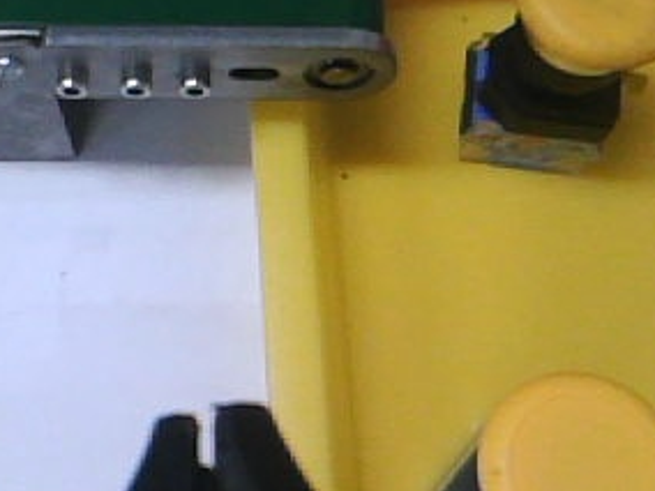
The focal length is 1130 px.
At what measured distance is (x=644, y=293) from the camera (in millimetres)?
315

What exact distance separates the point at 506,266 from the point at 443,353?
0.030m

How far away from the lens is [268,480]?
9.7 centimetres

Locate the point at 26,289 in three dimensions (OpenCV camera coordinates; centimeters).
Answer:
(-8.2, 1.2, 30.3)

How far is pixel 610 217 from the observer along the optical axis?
32.1 centimetres

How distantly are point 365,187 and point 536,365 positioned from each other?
6.5 cm

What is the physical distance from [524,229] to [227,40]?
109 mm

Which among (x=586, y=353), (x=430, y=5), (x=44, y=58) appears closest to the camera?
(x=44, y=58)

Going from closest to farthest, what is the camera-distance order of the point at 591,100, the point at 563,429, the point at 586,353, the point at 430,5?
the point at 563,429, the point at 591,100, the point at 586,353, the point at 430,5

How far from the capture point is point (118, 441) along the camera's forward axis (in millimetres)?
292

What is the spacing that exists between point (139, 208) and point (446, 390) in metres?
0.096

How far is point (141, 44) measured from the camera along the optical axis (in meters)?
0.250

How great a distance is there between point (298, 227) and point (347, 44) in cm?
5.0

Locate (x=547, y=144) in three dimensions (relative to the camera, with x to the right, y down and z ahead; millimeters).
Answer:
(57, -27, 303)

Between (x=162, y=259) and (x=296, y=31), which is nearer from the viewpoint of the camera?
(x=296, y=31)

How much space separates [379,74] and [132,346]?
0.099 m

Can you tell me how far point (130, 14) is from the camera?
0.824 feet

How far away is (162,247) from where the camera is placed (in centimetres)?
31.0

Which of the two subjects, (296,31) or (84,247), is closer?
(296,31)

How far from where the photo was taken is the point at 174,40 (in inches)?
9.84

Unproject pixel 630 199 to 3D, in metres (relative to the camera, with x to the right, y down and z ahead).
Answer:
(0.082, -0.013, 0.323)

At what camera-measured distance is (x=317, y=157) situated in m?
0.296

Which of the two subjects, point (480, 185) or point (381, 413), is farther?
point (480, 185)
